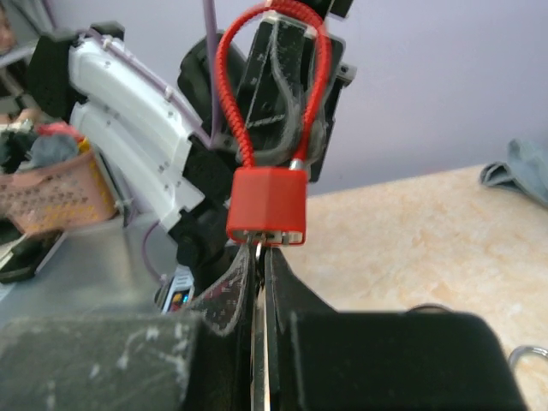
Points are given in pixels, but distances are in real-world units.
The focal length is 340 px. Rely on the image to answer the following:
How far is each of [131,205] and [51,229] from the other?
20.0 centimetres

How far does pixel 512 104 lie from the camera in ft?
2.314

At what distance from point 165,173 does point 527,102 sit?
2.459 feet

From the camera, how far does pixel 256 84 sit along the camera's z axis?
22.7 centimetres

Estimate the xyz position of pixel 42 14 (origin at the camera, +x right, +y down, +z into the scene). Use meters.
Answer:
(-0.419, -0.352, 0.601)

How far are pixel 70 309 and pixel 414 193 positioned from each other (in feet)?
2.163

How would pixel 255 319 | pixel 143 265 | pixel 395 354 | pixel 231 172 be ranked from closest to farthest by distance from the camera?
1. pixel 395 354
2. pixel 255 319
3. pixel 231 172
4. pixel 143 265

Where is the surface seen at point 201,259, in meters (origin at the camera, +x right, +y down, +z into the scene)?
(-0.099, 0.070, 0.462)

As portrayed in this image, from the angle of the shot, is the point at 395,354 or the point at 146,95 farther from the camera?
the point at 146,95

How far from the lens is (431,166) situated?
772 millimetres

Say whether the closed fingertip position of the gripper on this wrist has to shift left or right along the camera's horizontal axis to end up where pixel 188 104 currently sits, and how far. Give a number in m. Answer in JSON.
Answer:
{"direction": "left", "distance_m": 0.091}

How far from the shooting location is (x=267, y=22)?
0.735 ft

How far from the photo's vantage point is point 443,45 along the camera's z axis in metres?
0.647

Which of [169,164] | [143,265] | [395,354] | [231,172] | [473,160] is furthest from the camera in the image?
[473,160]

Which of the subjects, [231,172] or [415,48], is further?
[415,48]

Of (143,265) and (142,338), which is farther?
(143,265)

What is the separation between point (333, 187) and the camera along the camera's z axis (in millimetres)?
799

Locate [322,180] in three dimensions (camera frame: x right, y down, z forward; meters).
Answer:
(0.114, -0.066, 0.790)

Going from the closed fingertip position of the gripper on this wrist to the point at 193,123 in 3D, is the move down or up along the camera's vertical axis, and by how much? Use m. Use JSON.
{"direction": "up", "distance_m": 0.112}

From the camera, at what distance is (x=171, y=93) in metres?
0.377

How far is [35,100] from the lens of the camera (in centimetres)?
42.1

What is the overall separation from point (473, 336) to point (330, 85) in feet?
0.670

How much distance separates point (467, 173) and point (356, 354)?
2.513ft

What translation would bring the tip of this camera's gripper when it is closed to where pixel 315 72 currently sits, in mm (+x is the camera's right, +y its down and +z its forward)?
(30, -105, 59)

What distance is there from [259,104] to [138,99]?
214 mm

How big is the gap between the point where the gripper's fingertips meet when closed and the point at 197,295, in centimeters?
40.1

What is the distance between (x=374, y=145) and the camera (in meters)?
0.747
